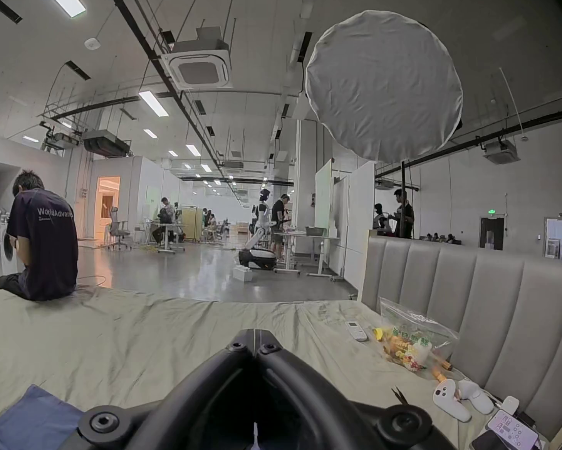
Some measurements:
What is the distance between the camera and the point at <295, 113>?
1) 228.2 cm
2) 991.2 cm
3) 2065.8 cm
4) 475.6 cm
4
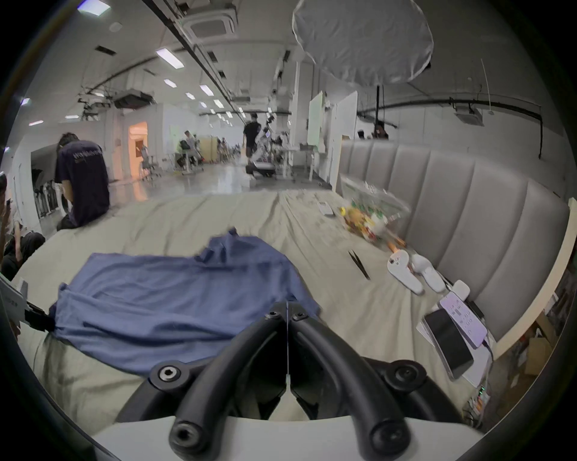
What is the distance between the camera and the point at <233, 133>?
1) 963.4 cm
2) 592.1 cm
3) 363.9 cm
2
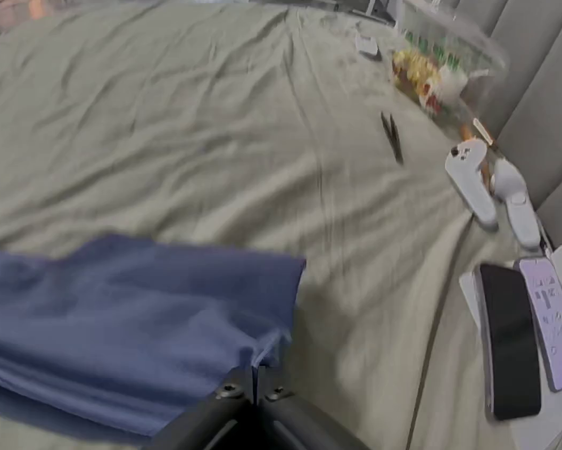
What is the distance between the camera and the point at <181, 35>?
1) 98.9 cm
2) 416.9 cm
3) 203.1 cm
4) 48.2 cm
4
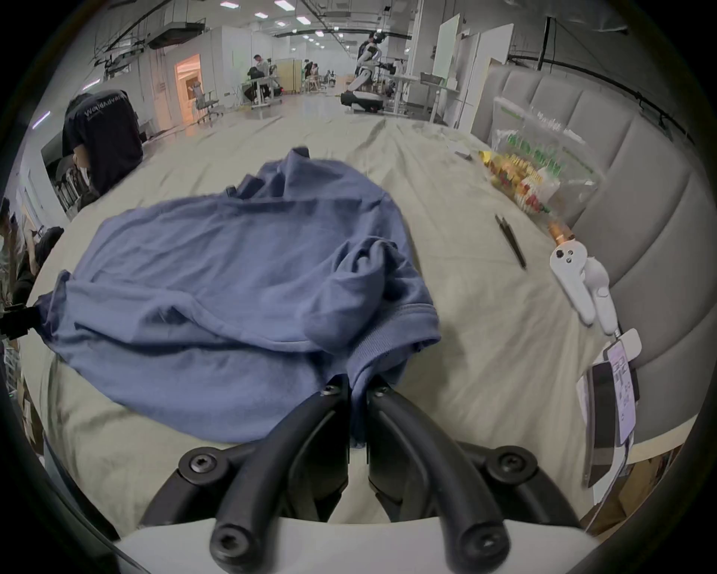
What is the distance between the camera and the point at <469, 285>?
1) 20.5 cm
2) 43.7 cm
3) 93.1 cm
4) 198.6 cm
1
